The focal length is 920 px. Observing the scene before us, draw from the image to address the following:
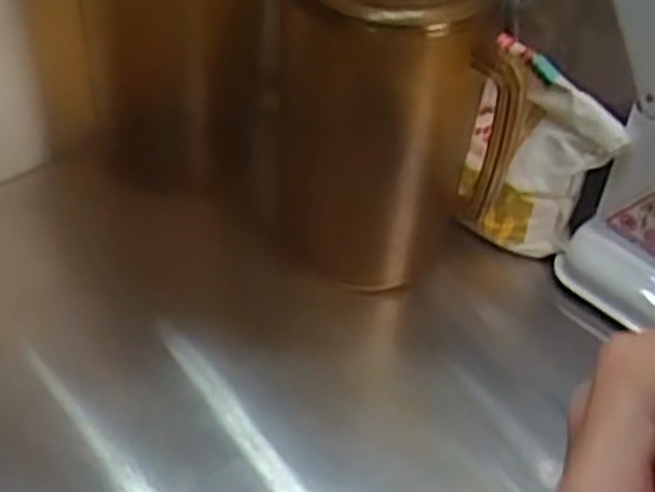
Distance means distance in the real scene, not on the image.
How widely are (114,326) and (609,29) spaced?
655 mm

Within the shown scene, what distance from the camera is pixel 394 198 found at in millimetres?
840

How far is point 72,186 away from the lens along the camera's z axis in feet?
3.23

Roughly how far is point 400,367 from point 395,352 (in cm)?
1.6

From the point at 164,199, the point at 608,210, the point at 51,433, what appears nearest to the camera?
the point at 608,210

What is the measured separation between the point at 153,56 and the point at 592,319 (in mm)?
503

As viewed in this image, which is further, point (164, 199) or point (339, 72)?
point (164, 199)

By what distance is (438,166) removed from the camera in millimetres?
820

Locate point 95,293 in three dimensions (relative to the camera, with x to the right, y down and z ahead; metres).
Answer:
(-0.270, 0.055, 1.071)

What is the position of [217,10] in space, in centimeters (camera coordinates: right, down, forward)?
(-10.6, -22.7, 88.5)

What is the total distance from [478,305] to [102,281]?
0.43 metres

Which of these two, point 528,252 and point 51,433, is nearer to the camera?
point 528,252

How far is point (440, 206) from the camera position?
85.9cm

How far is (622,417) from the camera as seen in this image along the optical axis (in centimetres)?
19.1

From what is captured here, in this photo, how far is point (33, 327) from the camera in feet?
3.57

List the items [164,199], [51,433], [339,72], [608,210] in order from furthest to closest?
[51,433] > [164,199] > [608,210] > [339,72]

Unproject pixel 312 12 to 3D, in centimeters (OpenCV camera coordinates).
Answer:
(-1.2, -18.6, 73.3)

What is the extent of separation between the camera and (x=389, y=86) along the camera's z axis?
73.2cm

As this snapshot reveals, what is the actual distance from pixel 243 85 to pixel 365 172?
0.735 ft

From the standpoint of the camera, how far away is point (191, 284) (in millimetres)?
1062

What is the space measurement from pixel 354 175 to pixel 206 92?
21.3 cm

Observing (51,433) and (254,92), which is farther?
(51,433)

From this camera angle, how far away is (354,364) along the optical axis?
87.5 centimetres
